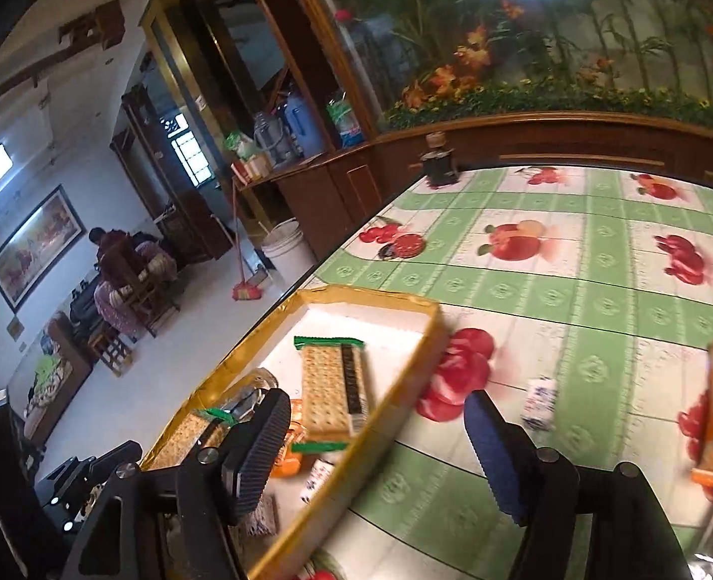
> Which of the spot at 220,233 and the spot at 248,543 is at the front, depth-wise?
the spot at 248,543
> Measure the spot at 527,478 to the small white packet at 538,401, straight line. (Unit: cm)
11.8 cm
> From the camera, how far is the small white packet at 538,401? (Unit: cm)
15.6 cm
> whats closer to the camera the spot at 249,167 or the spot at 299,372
the spot at 299,372
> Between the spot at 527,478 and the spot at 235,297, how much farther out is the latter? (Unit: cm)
228.4 cm
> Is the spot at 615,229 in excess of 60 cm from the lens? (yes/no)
no
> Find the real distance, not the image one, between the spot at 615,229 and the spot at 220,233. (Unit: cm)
389.9 cm
